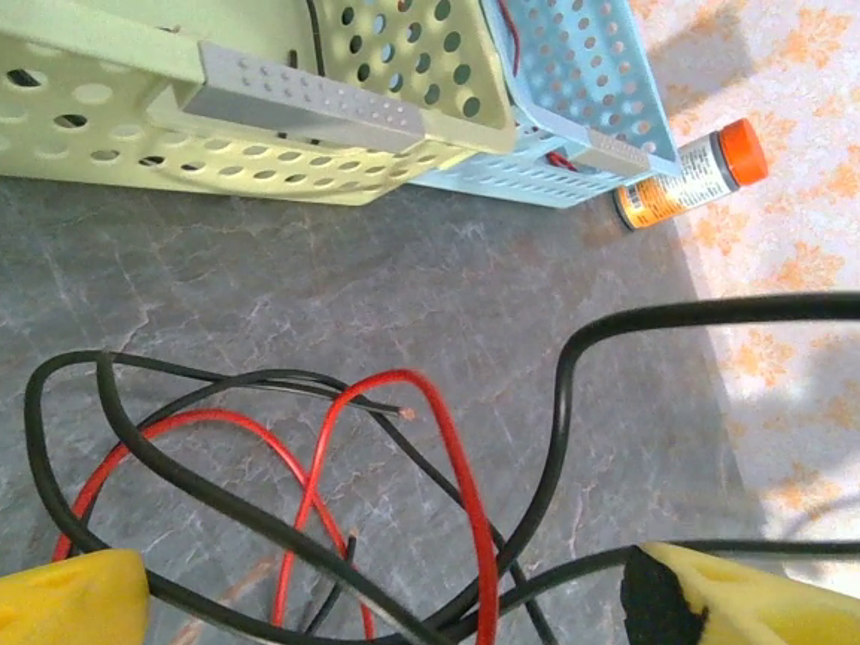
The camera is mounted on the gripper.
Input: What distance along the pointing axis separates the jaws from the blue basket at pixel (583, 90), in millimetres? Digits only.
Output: 391
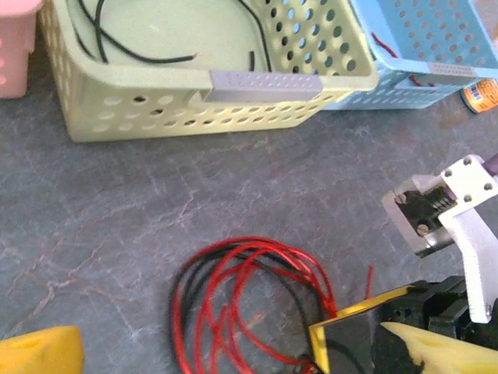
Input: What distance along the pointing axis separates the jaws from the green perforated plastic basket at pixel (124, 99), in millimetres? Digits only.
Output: 114
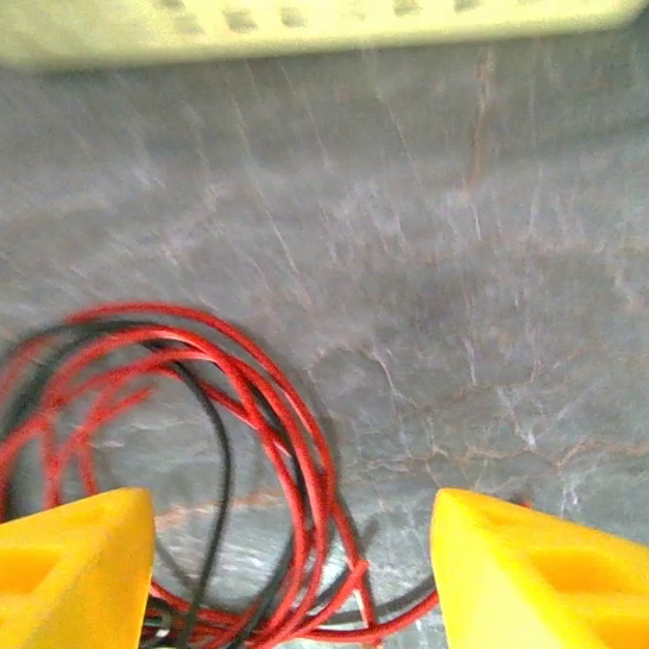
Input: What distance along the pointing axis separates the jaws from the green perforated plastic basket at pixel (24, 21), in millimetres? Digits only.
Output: 93
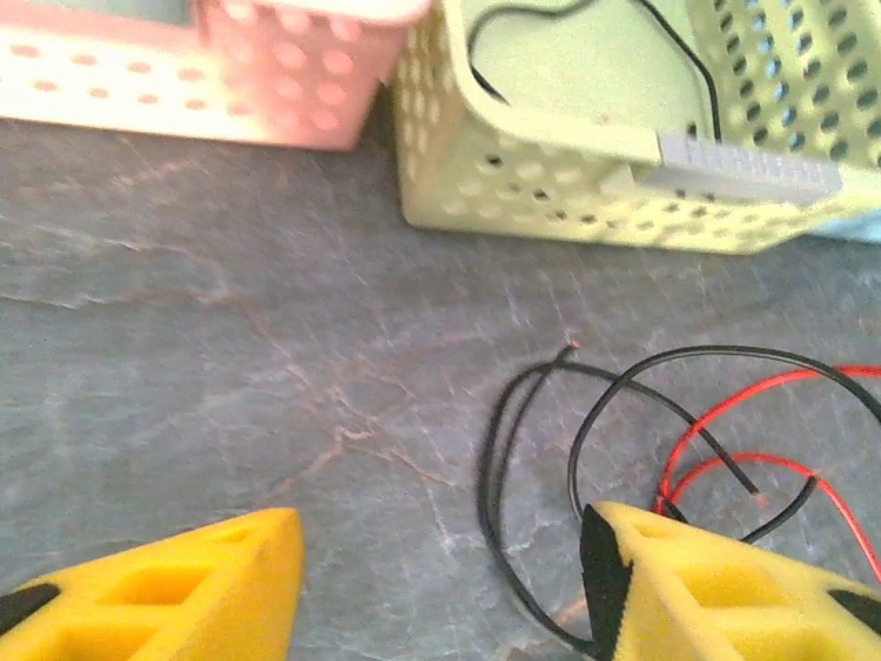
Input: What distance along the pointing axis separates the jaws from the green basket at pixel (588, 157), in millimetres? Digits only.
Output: 104
